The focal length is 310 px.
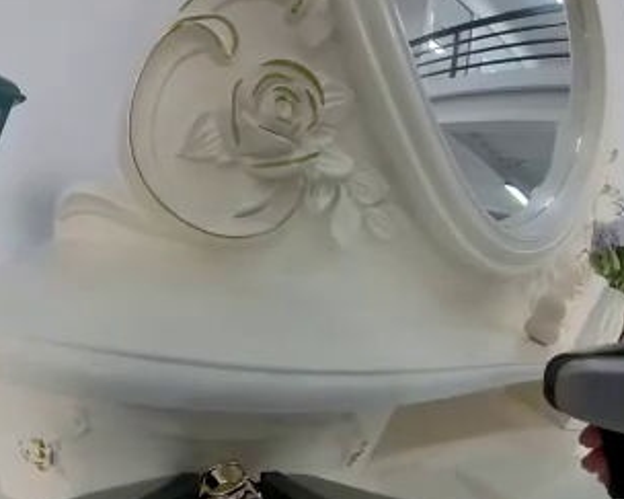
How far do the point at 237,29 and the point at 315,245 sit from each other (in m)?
0.149

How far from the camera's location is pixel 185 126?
0.164 m

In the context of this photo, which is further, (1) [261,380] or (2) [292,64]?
(2) [292,64]

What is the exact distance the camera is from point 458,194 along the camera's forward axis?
10.49 inches

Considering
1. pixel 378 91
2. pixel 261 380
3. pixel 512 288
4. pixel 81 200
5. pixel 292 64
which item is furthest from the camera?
pixel 512 288

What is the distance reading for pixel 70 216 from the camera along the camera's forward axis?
0.471 ft

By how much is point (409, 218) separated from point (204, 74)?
18.6 centimetres

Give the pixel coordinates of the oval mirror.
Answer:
[493,19]

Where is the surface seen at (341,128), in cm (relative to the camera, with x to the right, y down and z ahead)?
(2.2, -8.4, 22.1)

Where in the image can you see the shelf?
(247, 343)

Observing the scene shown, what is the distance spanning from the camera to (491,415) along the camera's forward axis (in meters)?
0.305

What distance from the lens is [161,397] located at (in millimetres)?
66

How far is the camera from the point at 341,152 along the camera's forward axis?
22.4cm

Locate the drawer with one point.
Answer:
(107, 446)

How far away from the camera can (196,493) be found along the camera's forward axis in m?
0.075

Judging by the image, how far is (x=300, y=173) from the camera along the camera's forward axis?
0.206 meters

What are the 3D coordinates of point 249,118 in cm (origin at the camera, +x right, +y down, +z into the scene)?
(-3.2, -7.4, 16.9)

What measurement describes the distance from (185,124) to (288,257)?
10.8 cm

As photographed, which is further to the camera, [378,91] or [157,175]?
[378,91]

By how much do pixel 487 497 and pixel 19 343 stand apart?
284 millimetres
